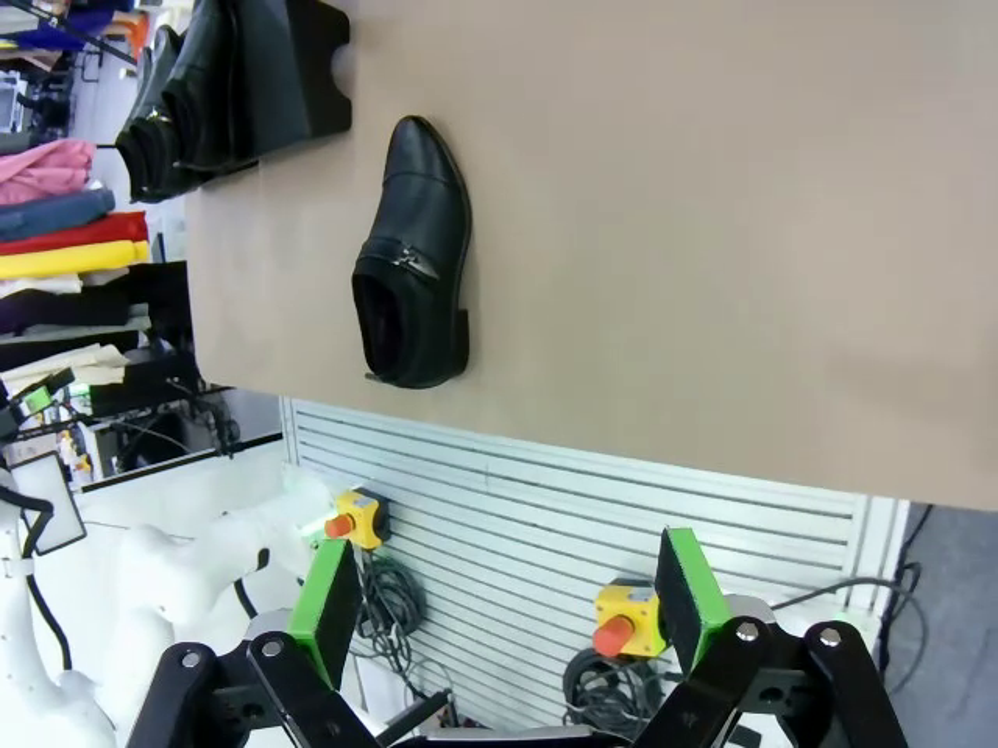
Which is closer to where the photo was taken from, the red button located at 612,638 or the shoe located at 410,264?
shoe

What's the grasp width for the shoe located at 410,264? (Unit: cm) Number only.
9.7

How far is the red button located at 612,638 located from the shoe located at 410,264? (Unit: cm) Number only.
44.9

